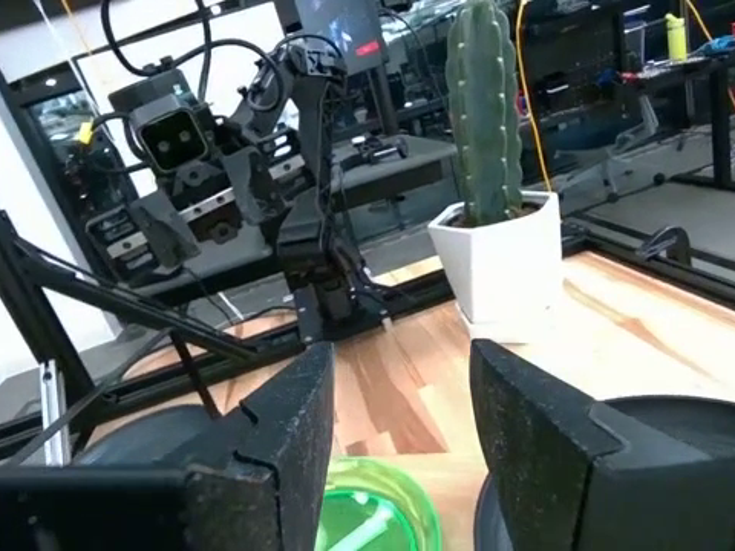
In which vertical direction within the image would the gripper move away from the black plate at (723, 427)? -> Up
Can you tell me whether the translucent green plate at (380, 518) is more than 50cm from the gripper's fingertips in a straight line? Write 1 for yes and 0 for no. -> 0
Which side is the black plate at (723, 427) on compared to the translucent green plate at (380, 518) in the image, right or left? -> Right
